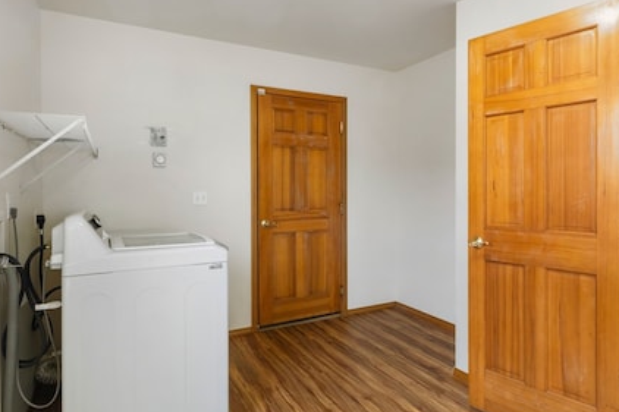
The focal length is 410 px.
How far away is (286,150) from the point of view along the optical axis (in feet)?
12.6

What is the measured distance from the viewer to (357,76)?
13.5 ft

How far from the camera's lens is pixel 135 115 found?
3.30 m

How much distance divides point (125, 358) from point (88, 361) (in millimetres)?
134

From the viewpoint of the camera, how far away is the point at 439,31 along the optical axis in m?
3.10

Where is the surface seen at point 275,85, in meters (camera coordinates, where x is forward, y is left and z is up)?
(3.75, 0.29, 1.08)

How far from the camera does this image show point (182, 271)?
202 cm

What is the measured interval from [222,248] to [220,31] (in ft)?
6.52

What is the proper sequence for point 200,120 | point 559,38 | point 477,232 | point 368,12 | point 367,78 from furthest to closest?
point 367,78, point 200,120, point 368,12, point 477,232, point 559,38

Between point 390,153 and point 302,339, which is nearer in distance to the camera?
point 302,339

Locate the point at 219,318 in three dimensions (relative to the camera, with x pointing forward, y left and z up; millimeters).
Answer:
(2093, 426, -549)

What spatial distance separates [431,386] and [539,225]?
51.1 inches

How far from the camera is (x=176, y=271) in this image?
200cm

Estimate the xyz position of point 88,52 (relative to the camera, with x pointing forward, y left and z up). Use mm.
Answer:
(3155, 1551, 1103)

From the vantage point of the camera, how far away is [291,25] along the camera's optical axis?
10.2 ft

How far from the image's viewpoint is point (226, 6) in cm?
284

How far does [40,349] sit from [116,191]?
3.66 feet

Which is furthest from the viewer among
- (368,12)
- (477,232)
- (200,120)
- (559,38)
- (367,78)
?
(367,78)

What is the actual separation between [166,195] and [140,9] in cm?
133

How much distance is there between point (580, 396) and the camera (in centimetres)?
179

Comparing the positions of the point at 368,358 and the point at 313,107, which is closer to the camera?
the point at 368,358

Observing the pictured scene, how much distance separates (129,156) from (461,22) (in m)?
2.55
